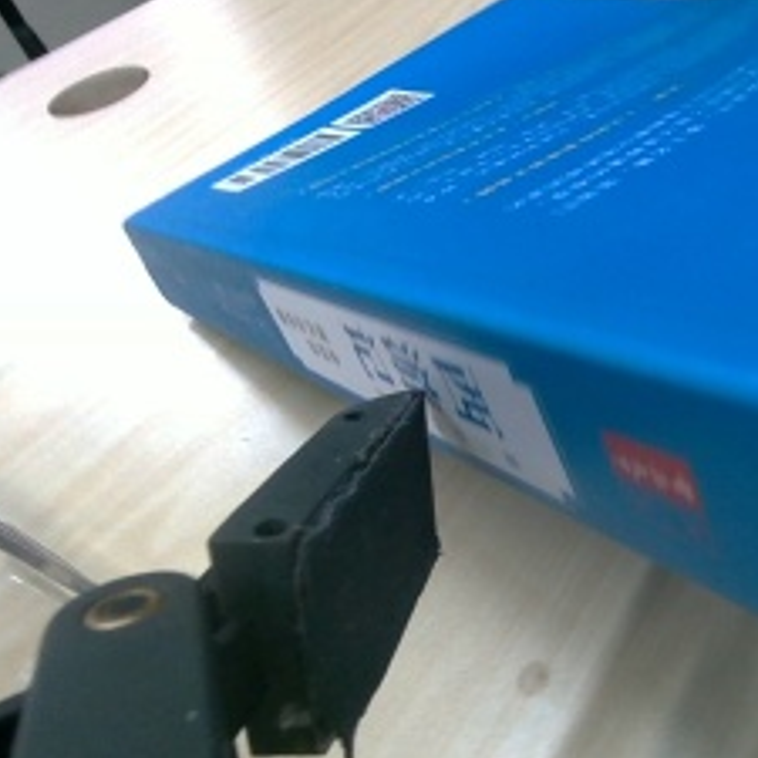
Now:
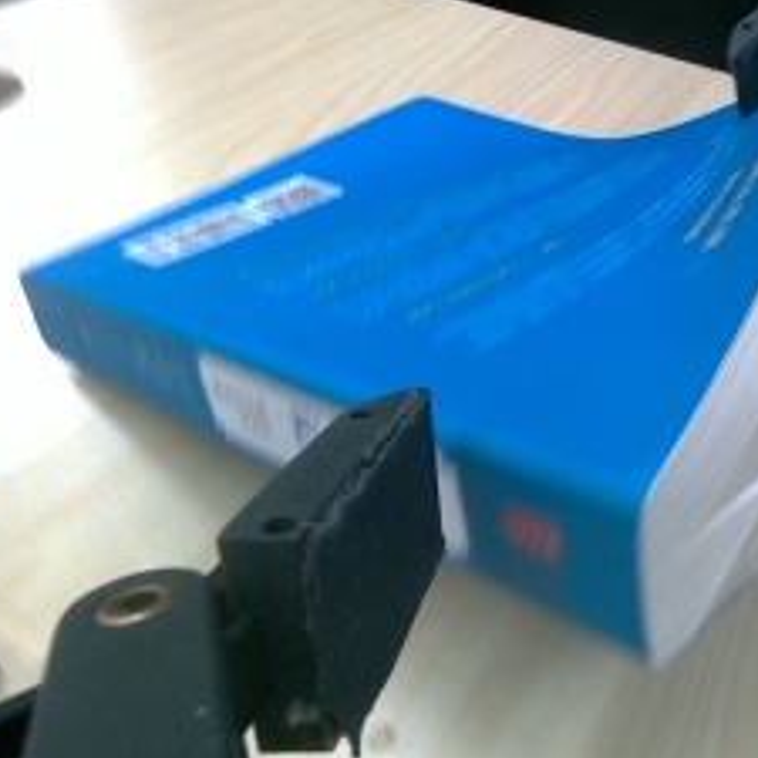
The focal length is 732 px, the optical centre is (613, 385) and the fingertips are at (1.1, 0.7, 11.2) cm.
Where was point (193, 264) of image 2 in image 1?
[276, 185]
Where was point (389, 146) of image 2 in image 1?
[483, 42]
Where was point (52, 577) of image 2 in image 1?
[182, 519]
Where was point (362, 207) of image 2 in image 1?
[452, 101]
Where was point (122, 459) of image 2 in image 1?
[242, 398]
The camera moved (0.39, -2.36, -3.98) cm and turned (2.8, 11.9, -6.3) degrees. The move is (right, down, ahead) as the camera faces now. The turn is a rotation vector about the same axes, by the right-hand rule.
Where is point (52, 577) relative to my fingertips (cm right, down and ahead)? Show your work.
Same point in image 1: (182, 519)
Lens distortion: small
With the camera's turn undone = (182, 519) rotated by (-2.8, -11.9, 6.3) degrees = (-79, 516)
Disparity in x = -79 - 52 = -131 px
Pixels from centre = -79 - 613 = -692 px
Depth = (focal length * move right - pixels from centre * move ahead) / disparity = (732 * 0.39 - (-692) * (-3.98)) / (-131) = (285.48 - 2754.16) / (-131) = -2468.68 / (-131) = 18.8 cm
Right of the camera: about -14.6 cm
Down from the camera: about 5.0 cm
From the fingertips = (right, down, depth) - fingertips = (-14.6, 5.0, 18.8) - (1.1, 0.7, 11.2) = (-15.7, 4.3, 7.6) cm
Between the fingers? no
